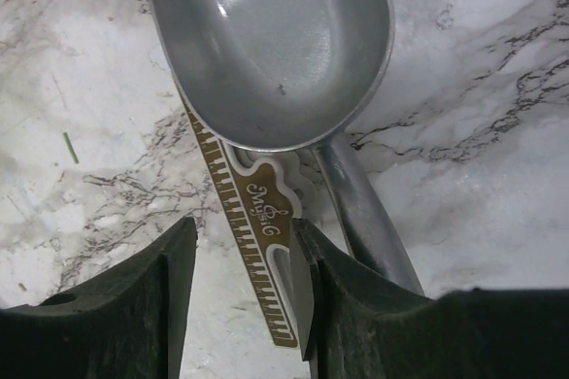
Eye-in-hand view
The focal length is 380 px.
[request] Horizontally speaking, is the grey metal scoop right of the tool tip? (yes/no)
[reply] Yes.
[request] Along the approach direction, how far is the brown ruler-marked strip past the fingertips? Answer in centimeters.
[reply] 2 centimetres.
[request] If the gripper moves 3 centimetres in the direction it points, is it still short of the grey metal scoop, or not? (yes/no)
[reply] Yes.
